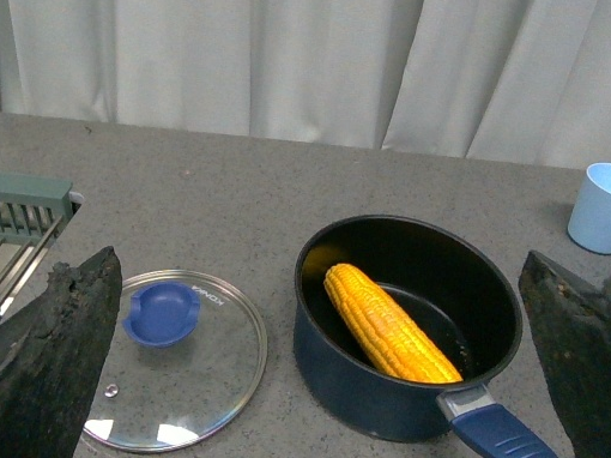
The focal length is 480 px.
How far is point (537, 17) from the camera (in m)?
0.567
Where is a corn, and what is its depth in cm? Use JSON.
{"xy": [394, 343], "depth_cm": 34.6}
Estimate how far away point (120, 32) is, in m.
0.644
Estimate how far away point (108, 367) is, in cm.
38.1
